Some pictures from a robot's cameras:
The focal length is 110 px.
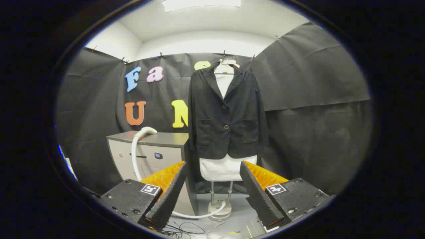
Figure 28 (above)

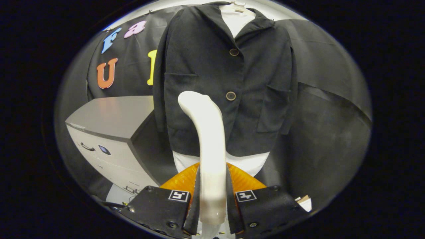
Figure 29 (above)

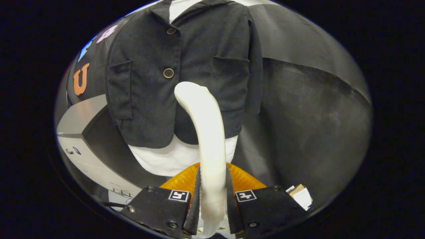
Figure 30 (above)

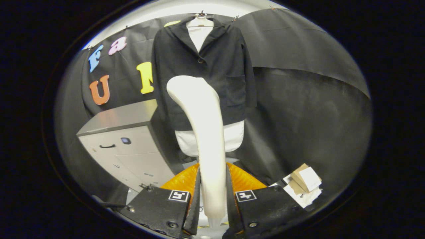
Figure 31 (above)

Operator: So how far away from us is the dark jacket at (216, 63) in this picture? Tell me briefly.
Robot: I'd say 337 mm.
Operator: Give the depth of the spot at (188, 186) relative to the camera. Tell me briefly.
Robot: About 81 mm from the camera.
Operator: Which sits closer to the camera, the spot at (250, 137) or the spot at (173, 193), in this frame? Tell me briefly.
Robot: It's the spot at (173, 193).
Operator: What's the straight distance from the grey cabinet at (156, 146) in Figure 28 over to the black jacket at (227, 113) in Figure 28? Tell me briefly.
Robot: roughly 408 mm
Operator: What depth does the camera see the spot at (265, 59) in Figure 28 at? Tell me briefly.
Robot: Close to 791 mm.
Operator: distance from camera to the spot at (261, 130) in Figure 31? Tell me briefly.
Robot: The spot at (261, 130) in Figure 31 sits about 755 mm away.
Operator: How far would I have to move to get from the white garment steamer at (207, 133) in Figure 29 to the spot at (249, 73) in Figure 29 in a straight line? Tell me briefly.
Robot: About 194 mm apart.
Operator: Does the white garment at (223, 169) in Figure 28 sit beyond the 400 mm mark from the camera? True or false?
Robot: True
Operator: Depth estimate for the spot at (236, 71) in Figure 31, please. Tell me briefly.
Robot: Close to 368 mm.
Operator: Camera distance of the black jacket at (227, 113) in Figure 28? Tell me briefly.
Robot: It's 555 mm away.
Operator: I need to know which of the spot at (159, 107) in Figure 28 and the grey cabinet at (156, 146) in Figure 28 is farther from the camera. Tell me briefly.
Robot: the spot at (159, 107) in Figure 28
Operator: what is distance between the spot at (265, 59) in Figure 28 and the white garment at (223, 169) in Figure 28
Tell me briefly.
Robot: Around 1147 mm.
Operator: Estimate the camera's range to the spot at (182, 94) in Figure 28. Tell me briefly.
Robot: Maybe 1025 mm.
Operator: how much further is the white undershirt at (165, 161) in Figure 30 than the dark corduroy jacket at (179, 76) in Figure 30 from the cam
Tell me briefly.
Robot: Close to 84 mm.
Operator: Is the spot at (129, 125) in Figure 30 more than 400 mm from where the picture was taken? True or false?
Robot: False
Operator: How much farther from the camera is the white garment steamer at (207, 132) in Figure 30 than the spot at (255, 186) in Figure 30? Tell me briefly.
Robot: That's about 38 mm.
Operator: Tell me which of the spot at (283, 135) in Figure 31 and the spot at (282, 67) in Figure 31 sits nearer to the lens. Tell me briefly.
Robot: The spot at (282, 67) in Figure 31, it seems.
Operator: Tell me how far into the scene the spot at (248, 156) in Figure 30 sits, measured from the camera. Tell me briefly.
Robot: Around 688 mm.
